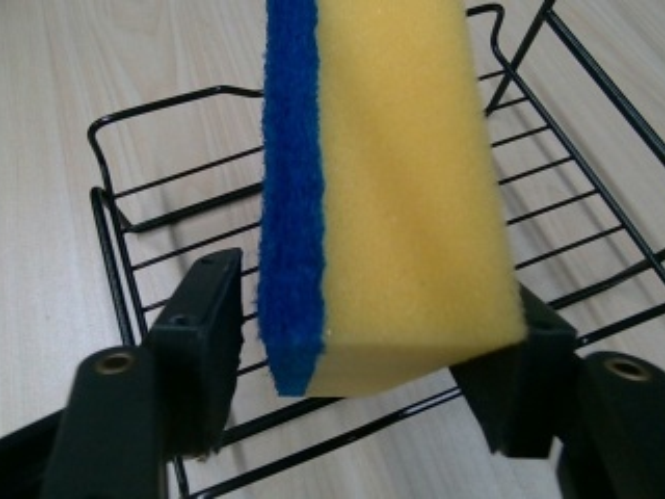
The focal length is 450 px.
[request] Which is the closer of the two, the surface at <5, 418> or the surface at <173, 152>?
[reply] the surface at <5, 418>
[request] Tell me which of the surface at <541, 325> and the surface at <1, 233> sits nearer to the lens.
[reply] the surface at <541, 325>
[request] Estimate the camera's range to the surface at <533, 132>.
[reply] about 23.8 cm
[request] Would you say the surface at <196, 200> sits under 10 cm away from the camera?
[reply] no
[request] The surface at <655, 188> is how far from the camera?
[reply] about 23.7 cm
